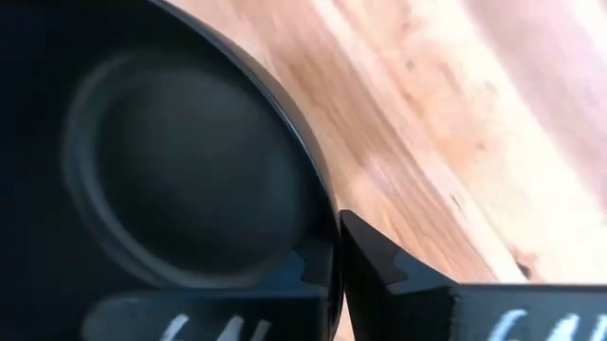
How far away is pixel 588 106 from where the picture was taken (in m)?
0.15

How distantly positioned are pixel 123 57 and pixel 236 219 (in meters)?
0.08

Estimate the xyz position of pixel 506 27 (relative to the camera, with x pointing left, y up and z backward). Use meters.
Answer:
(-0.095, 0.069, -0.146)

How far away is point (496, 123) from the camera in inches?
6.21

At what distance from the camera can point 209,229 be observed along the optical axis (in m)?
0.14

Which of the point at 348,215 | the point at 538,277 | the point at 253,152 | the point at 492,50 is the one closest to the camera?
the point at 348,215

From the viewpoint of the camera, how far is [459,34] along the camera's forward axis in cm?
15.1

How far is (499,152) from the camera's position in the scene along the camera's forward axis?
0.16 meters

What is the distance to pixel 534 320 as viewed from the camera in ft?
0.12

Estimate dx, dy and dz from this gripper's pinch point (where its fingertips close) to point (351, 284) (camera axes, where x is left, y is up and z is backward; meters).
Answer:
(-0.001, -0.012, 0.026)

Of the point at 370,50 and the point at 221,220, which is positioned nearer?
the point at 221,220

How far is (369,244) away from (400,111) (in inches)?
4.33

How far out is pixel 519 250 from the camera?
6.78 inches

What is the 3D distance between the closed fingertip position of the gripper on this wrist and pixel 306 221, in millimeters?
20

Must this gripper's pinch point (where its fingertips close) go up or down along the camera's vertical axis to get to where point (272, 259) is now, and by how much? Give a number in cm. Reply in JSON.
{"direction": "down", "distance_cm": 2.0}

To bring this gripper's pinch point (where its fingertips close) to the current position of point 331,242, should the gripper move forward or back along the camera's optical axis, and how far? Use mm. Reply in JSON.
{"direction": "back", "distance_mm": 29}

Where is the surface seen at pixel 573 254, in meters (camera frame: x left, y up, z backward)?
(-0.144, -0.045, -0.166)

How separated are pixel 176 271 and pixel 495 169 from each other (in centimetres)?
17.4

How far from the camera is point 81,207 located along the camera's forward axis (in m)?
0.15

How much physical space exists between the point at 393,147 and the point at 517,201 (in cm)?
7.3

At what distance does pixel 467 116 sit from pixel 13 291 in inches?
9.00

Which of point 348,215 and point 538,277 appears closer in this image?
point 348,215

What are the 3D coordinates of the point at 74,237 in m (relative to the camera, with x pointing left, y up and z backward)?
(0.112, -0.032, -0.145)

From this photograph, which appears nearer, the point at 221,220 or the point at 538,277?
the point at 221,220

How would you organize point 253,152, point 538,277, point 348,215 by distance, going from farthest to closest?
point 538,277 → point 253,152 → point 348,215

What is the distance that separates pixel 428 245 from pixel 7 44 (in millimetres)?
217

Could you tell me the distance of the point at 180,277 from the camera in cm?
15.1
